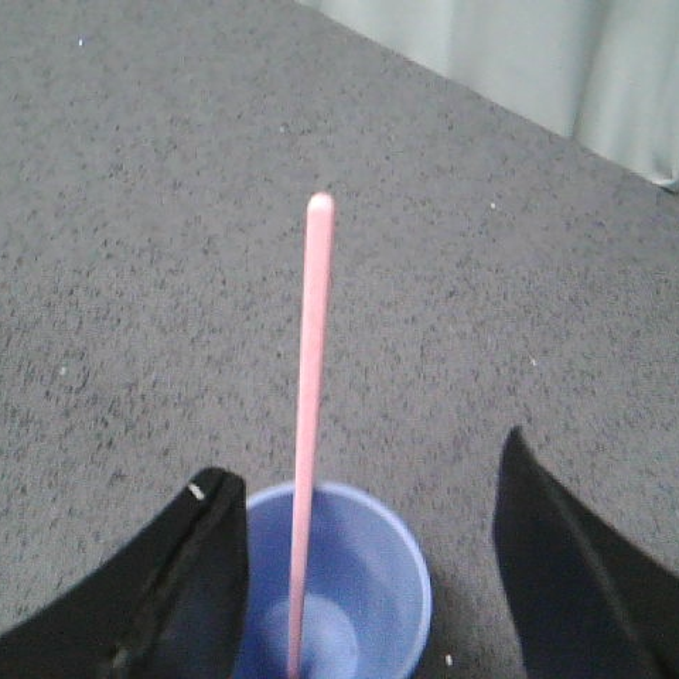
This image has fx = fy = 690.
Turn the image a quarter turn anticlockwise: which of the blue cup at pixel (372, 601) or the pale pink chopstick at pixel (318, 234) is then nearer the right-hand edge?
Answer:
the blue cup
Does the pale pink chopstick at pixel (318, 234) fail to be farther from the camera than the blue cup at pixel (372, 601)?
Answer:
yes
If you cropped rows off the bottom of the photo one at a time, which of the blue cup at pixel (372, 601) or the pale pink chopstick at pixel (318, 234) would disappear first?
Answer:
the blue cup
